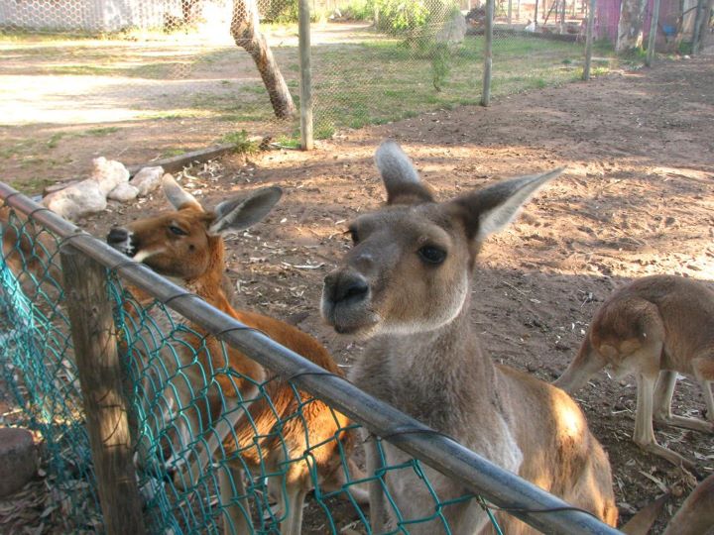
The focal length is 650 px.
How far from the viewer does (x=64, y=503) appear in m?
3.17

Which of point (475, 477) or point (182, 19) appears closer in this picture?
point (475, 477)

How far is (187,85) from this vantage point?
45.9 ft

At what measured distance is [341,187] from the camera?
7.54m

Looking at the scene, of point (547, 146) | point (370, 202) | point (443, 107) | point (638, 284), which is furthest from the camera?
point (443, 107)

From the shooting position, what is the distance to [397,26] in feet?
50.7

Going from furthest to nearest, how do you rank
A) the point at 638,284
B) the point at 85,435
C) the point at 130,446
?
1. the point at 638,284
2. the point at 85,435
3. the point at 130,446

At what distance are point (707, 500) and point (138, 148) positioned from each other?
822 cm

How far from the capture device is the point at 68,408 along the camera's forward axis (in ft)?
10.6

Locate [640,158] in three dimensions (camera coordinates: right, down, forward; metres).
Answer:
(3.95, -1.53, 9.12)

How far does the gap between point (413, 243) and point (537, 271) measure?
380cm

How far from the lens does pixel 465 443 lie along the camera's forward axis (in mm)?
2156

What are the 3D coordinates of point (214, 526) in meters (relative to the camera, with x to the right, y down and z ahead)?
(-0.48, 0.87, 2.21)

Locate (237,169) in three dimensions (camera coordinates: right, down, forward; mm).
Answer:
(-1508, -1233, 8250)

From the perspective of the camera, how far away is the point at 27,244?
4.48 m

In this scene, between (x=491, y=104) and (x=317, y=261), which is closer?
(x=317, y=261)

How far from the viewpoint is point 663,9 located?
70.8 ft

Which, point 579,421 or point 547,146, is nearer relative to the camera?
point 579,421

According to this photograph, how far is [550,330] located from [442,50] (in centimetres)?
977

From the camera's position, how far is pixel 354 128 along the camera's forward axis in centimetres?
1015

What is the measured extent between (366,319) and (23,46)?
61.8ft

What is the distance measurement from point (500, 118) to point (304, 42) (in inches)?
166

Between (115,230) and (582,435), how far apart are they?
2555 millimetres
